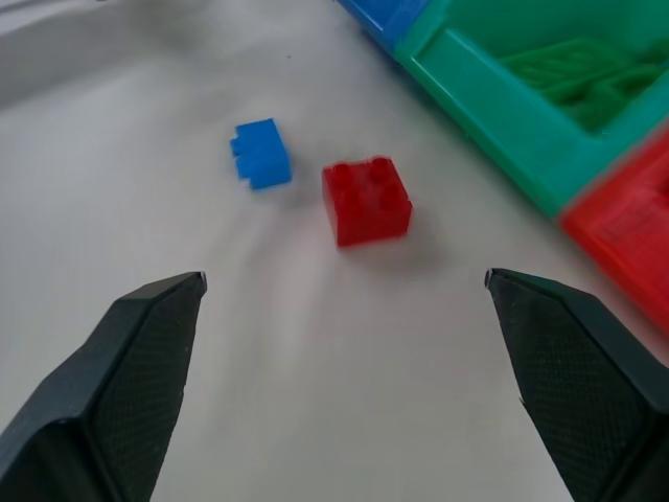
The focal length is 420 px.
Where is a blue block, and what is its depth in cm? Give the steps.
Location: (258, 151)
Endpoints: (252, 122), (268, 186)
Span in pixels = sqrt((268 - 252)^2 + (186 - 122)^2) = 66 px
Actual span ≈ 3.3 cm
Distance = focal length * actual span / span in pixels = 420 * 3.3 / 66 = 21.0 cm
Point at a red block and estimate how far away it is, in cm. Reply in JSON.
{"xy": [368, 203], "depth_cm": 16.6}
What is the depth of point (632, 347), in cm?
6.3
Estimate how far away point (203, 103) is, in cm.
24.6
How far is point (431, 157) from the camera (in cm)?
20.8
